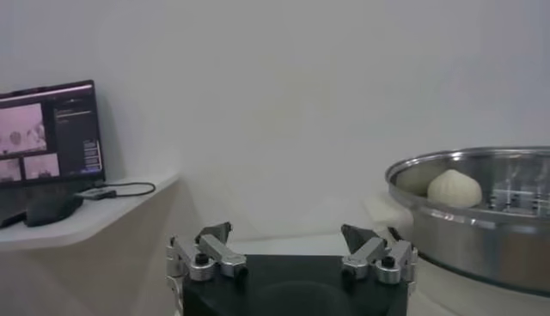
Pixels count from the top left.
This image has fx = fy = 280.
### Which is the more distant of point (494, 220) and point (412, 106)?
point (412, 106)

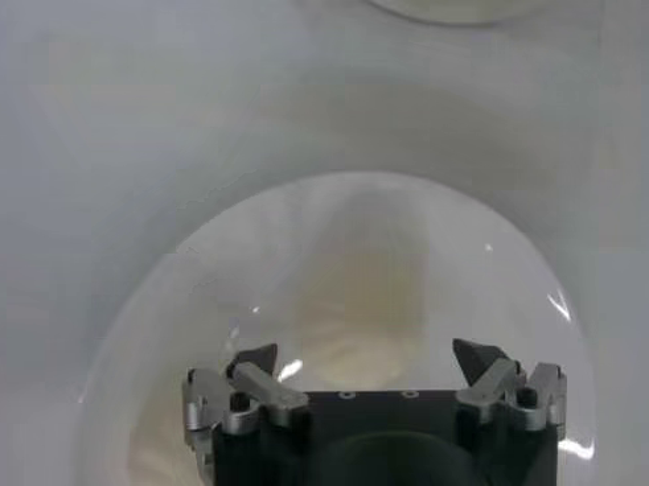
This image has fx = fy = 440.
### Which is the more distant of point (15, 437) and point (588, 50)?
point (588, 50)

